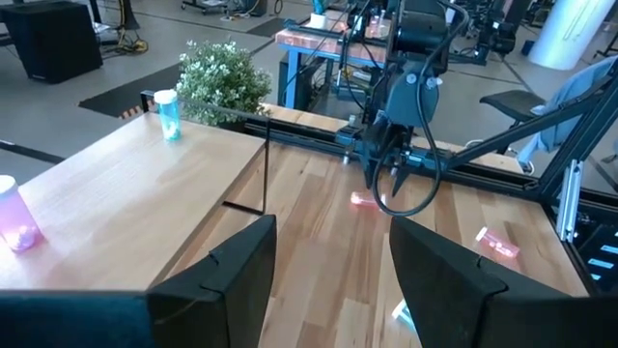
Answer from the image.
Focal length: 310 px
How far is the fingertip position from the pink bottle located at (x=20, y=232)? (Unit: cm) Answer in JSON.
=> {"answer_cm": 29.1}
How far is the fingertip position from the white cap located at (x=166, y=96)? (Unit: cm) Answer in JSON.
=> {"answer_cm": 36.3}
